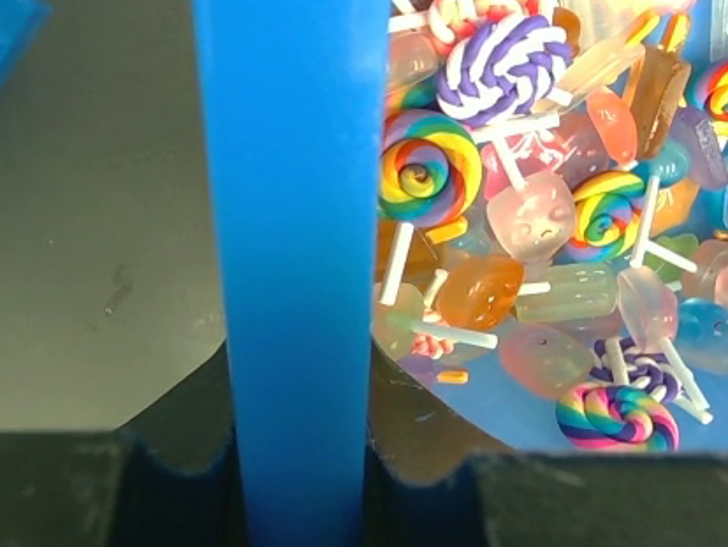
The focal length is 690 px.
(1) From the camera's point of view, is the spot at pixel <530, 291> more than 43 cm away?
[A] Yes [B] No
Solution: [B] No
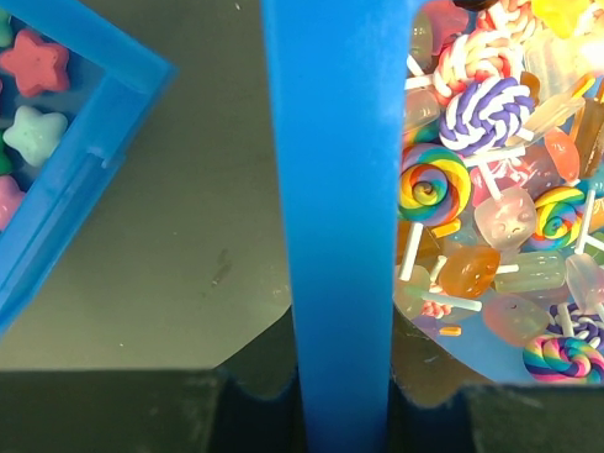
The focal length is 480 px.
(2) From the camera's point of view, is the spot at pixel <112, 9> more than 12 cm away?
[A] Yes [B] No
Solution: [A] Yes
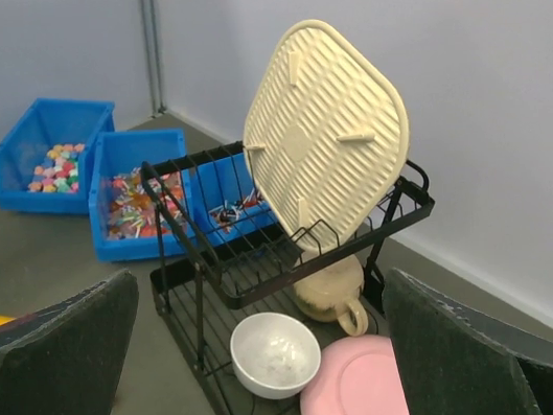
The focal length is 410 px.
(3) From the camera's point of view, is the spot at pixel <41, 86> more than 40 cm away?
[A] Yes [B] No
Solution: [A] Yes
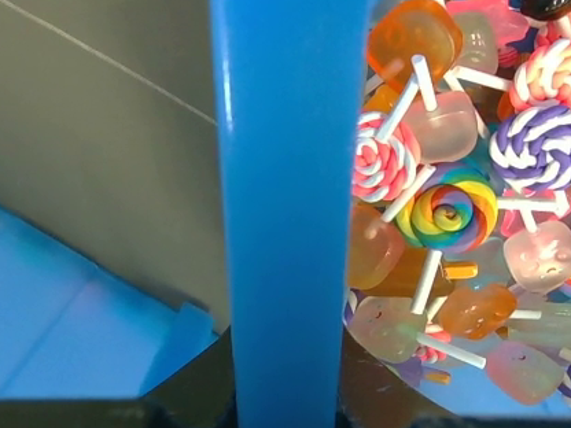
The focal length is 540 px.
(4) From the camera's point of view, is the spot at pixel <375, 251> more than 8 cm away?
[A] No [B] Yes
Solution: [B] Yes
